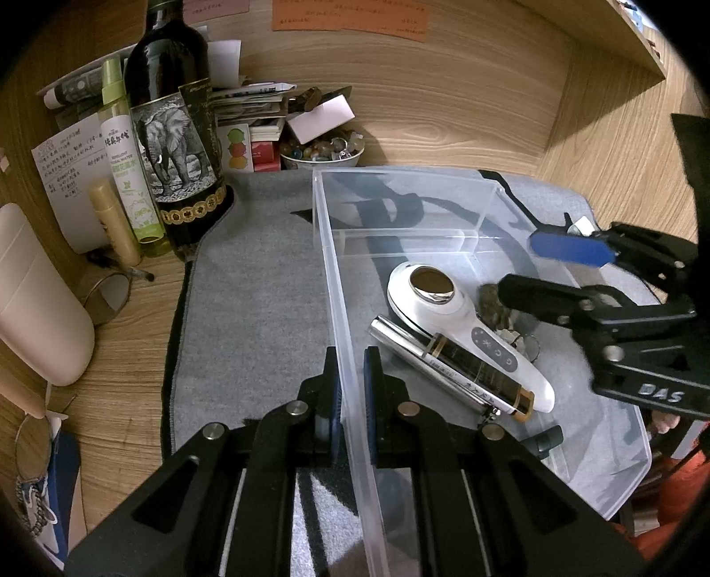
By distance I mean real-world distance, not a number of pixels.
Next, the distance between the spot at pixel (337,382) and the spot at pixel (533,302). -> 10.4 cm.
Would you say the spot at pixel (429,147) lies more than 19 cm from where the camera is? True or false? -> True.
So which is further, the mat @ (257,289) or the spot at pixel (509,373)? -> The mat @ (257,289).
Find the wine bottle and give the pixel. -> (177,132)
